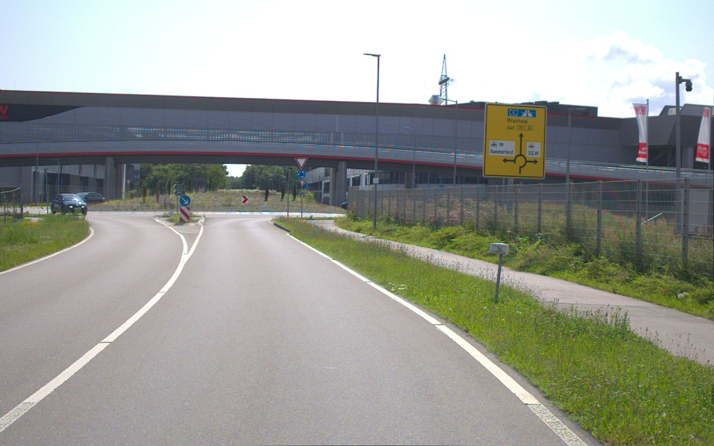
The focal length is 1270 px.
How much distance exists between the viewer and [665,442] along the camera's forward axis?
25.1ft

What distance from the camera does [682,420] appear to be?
332 inches

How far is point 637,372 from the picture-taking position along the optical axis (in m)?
10.9

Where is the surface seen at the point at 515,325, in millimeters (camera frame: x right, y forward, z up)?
(1846, 14577, -1210)

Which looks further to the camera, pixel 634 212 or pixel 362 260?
pixel 362 260

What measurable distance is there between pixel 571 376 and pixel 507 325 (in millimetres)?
3477

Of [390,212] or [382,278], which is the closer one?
[382,278]

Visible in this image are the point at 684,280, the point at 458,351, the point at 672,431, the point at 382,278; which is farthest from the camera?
the point at 382,278

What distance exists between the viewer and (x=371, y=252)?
102 ft

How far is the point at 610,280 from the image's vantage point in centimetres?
2477

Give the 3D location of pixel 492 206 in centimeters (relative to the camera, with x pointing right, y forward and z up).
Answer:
(426, 3954, 37)

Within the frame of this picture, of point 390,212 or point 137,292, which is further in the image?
point 390,212

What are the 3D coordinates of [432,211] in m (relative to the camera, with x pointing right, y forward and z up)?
(3.07, 50.44, 0.26)

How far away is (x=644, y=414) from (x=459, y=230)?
31566mm

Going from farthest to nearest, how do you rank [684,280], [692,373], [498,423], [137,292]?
[684,280]
[137,292]
[692,373]
[498,423]

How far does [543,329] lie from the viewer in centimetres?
1390

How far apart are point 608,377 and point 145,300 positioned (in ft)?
31.8

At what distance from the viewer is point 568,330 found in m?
13.4

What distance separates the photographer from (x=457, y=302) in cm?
1692

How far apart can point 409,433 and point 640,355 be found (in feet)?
14.1

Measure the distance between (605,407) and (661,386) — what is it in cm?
143

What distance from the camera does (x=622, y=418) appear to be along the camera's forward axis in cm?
836

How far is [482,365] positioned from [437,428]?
316 centimetres
